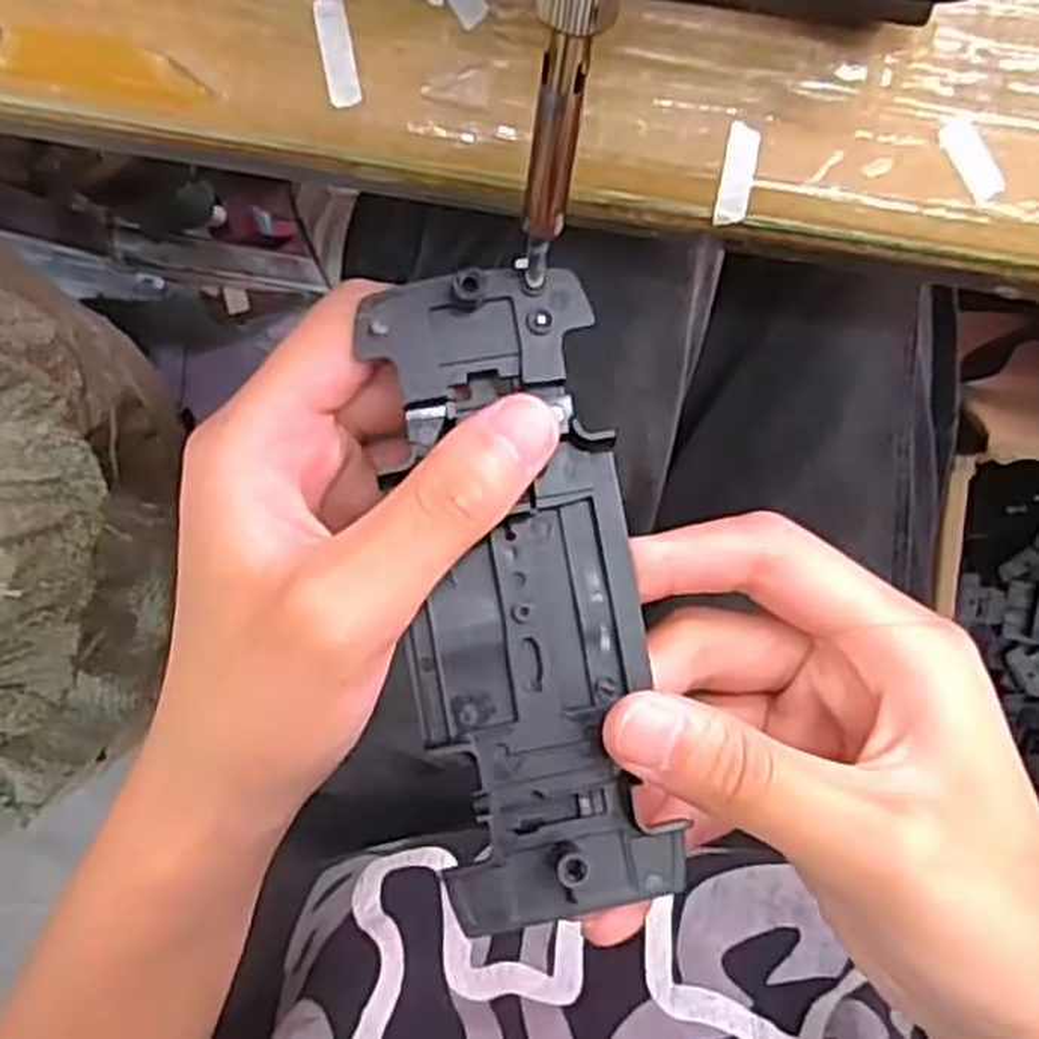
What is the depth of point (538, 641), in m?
0.19
